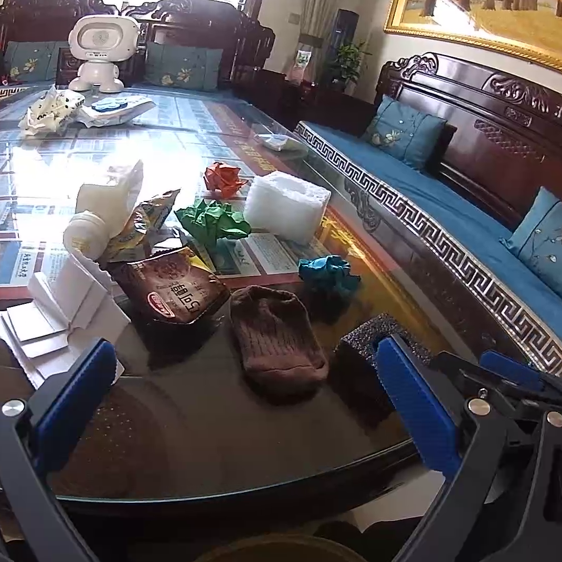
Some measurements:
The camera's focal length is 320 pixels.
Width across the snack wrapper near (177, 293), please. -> About 7 centimeters
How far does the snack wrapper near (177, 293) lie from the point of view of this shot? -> About 23 centimeters
